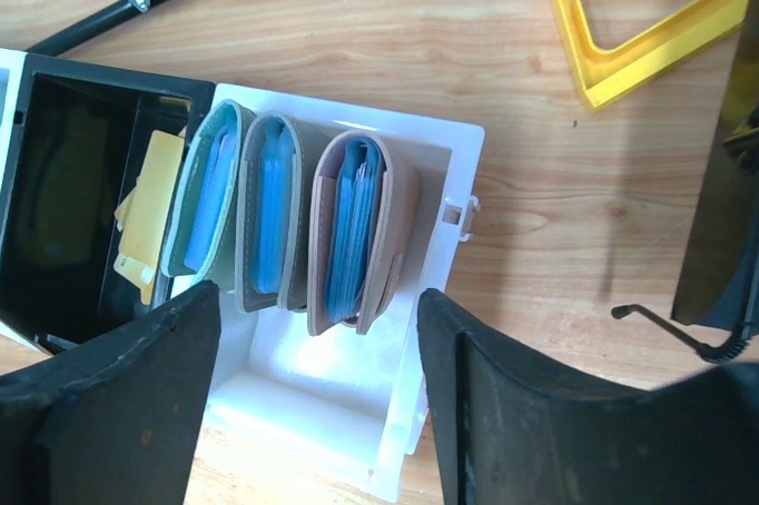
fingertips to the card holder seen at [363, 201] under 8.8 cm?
yep
